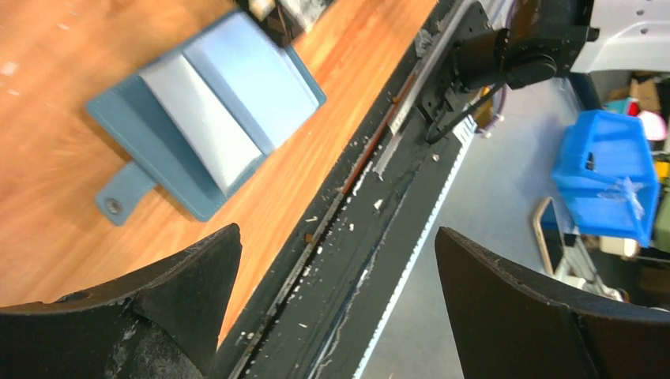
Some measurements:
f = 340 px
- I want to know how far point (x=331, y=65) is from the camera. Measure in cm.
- Point (x=331, y=65) sits about 32.7 cm away.
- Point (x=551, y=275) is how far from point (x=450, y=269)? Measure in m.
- They're about 0.646 m apart.
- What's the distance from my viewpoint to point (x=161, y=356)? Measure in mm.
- Looks like 82 mm.
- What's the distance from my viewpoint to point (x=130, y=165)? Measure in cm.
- The depth is 21.9 cm.
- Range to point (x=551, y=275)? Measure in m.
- I'd say 0.648 m.
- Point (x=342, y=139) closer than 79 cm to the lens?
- Yes.
